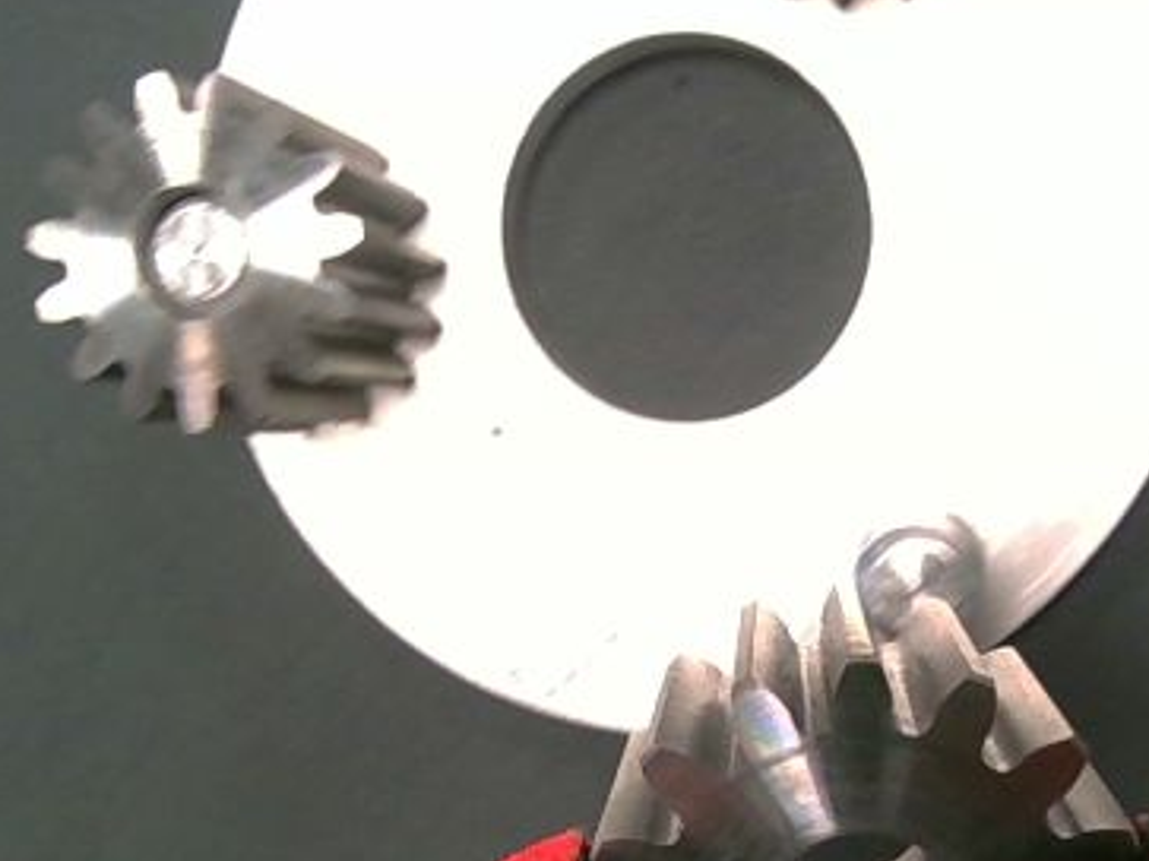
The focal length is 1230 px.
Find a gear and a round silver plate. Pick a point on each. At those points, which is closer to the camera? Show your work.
Gear: at (248, 280), depth ≈ 13.9 cm
Round silver plate: at (558, 542), depth ≈ 16.4 cm
Comparison: 13.9 < 16.4
Closer to the camera: gear
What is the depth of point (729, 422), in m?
0.159
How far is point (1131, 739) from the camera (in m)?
0.165
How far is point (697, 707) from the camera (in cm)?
9.6
